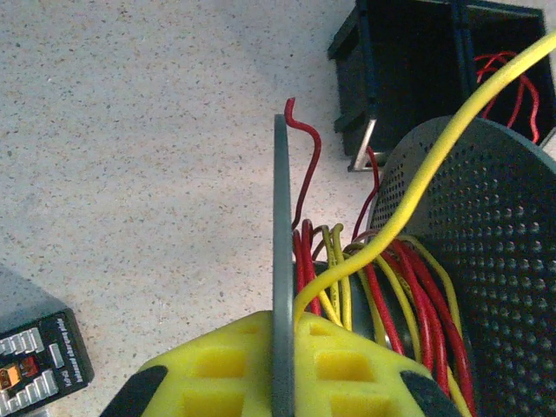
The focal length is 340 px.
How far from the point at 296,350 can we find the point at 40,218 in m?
0.32

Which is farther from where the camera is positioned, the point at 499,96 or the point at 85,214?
the point at 499,96

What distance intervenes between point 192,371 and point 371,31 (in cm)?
42.7

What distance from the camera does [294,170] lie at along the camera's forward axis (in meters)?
0.37

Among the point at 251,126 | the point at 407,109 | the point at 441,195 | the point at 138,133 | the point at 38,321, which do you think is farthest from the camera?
the point at 407,109

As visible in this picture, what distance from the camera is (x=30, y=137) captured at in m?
0.31

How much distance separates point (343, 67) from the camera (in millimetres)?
380

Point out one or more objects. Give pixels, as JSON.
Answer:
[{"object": "cables", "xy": [401, 294]}]

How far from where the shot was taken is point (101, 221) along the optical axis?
1.039ft

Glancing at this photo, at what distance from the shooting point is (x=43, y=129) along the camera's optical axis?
314 mm

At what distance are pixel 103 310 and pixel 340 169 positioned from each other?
0.28m

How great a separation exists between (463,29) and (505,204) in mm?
328

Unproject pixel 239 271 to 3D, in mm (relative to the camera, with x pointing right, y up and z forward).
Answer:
(-39, -64, 344)

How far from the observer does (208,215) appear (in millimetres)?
343

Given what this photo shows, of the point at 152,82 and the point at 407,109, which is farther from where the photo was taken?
the point at 407,109

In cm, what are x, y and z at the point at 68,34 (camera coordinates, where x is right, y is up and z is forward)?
(-20.7, 17.1, 33.0)

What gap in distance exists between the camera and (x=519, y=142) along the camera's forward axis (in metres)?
0.10

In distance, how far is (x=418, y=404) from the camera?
54mm
